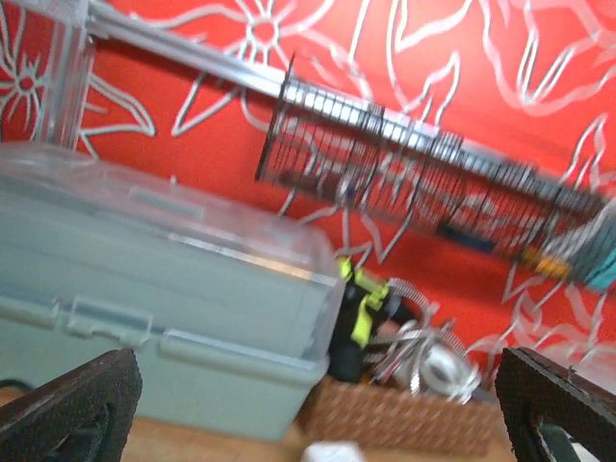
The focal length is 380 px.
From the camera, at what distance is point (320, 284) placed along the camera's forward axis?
0.374 metres

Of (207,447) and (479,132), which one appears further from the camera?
(479,132)

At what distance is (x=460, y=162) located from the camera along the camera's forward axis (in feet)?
1.861

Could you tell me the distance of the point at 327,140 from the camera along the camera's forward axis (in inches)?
22.00

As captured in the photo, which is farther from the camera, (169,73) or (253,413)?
(169,73)

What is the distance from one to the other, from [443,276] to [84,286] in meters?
0.521

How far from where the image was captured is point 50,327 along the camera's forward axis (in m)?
0.336

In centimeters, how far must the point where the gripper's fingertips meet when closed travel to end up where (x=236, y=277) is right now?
27.5

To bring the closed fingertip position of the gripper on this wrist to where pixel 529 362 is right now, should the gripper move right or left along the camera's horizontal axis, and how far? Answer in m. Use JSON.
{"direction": "right", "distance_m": 0.046}

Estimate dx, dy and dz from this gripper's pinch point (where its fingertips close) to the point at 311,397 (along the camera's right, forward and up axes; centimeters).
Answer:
(-0.4, 34.0, -15.5)

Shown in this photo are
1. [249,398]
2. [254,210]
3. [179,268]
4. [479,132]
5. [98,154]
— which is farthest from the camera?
[479,132]

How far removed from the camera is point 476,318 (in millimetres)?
659

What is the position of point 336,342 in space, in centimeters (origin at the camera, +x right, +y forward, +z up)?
(2.7, 46.0, -13.0)

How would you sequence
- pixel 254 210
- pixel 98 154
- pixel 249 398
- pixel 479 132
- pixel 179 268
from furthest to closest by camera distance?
pixel 479 132
pixel 98 154
pixel 254 210
pixel 249 398
pixel 179 268

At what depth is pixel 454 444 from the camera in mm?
473

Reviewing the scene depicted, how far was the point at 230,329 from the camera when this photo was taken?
1.207 feet

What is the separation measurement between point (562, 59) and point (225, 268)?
22.91 inches

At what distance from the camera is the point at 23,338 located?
341 millimetres

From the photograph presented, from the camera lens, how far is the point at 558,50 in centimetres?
55.6

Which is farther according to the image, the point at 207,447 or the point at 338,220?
the point at 338,220

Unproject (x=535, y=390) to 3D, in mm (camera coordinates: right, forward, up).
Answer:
(47, 78, -33)

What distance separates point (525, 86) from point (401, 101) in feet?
0.632

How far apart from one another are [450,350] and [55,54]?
2.165ft

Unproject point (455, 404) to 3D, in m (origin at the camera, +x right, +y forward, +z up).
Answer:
(0.174, 0.458, -0.208)

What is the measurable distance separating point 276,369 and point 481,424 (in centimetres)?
29.3

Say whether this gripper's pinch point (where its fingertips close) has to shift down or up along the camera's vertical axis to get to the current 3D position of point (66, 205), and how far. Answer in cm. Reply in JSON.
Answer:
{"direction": "up", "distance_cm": 6.0}

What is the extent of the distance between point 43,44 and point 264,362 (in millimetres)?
463
